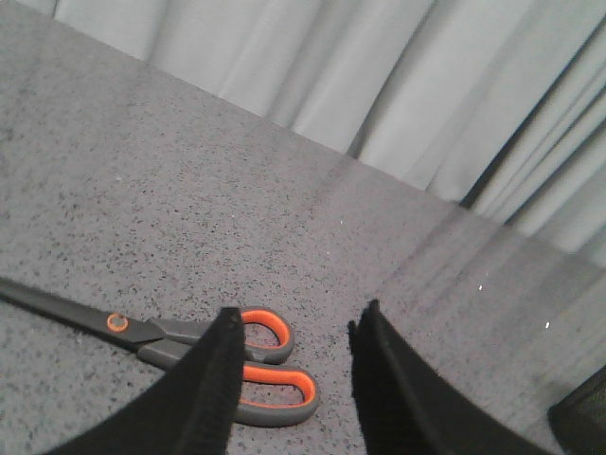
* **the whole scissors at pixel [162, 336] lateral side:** Left
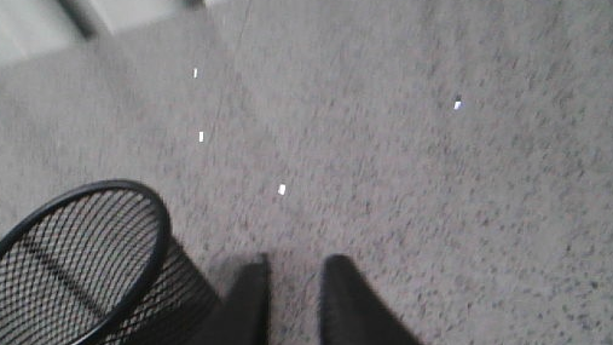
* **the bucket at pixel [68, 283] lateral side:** Left
